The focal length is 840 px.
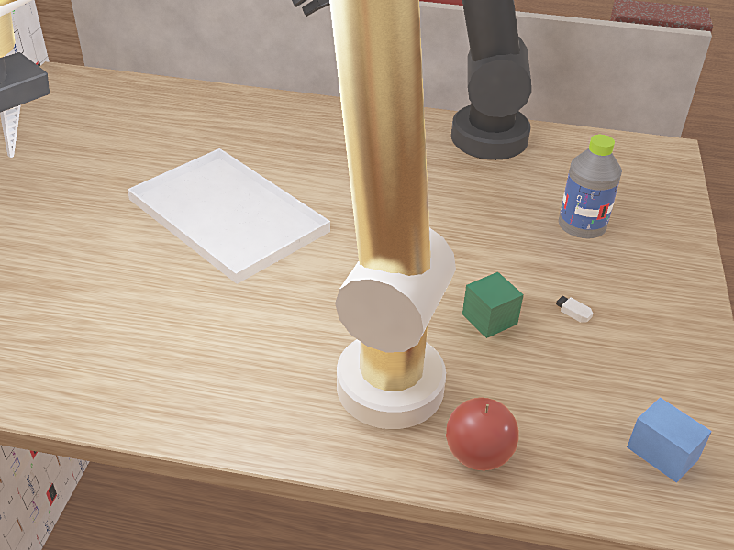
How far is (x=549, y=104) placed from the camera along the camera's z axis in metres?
1.511

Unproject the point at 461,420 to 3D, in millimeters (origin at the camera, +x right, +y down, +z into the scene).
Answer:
(91, 140, 808)

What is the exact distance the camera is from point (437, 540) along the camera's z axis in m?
1.763

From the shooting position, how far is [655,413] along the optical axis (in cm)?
83.6

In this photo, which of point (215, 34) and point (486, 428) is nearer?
point (486, 428)

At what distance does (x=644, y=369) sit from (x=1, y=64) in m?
0.760

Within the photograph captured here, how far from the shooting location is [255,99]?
1.386m

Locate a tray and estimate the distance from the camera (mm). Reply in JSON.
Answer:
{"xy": [229, 214], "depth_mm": 1140}

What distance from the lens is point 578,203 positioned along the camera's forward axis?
3.594 ft

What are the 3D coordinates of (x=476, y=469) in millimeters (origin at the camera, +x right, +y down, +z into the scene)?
(107, 190, 819)

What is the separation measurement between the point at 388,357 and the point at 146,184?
515 millimetres

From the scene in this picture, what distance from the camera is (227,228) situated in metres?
1.115

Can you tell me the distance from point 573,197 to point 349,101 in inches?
20.26

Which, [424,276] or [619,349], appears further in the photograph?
[619,349]

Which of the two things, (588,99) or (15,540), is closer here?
(588,99)

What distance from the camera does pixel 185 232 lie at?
110.7cm

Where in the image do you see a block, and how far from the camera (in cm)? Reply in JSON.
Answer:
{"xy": [668, 439], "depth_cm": 81.2}

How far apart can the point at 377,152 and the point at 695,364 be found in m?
0.495

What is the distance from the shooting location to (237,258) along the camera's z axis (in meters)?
1.068
